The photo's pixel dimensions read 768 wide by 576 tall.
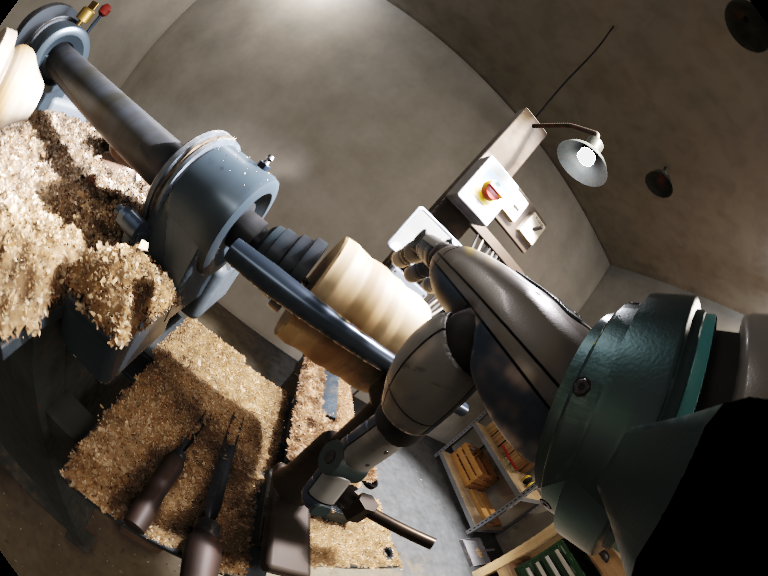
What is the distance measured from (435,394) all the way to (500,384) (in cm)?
2.6

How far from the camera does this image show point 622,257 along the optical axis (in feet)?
6.906

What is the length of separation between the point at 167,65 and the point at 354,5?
1.574 m

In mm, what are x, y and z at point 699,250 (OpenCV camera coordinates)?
(2280, -271, 1076)

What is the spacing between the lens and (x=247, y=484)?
224 millimetres

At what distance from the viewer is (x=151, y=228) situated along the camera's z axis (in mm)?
172

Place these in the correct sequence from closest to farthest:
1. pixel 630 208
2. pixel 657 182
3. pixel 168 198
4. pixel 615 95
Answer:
pixel 168 198, pixel 615 95, pixel 657 182, pixel 630 208

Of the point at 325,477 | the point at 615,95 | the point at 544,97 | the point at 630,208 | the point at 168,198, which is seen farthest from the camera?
the point at 630,208

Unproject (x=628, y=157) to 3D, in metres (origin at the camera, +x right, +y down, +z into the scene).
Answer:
(1.624, -0.867, 1.214)

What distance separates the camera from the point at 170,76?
1.297m

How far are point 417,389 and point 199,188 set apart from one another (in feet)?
0.675

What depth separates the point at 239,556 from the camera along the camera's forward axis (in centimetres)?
14.1

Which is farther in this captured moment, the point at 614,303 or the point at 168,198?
the point at 614,303

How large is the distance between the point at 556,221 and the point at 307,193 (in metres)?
2.105

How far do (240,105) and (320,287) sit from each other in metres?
2.085

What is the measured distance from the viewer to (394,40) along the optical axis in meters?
1.534

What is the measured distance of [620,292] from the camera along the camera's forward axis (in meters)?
2.124

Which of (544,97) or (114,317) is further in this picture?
(544,97)

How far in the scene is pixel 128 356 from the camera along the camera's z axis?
0.147 metres

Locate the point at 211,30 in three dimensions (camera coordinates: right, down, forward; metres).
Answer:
(-1.371, -2.047, 1.240)

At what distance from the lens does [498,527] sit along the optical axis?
156.4 centimetres

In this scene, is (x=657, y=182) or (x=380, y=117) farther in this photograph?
(x=380, y=117)

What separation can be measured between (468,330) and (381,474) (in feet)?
6.429
